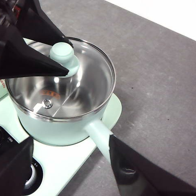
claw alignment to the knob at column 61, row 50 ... left by 0.01 m, up by 0.04 m
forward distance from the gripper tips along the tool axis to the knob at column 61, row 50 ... 0.13 m
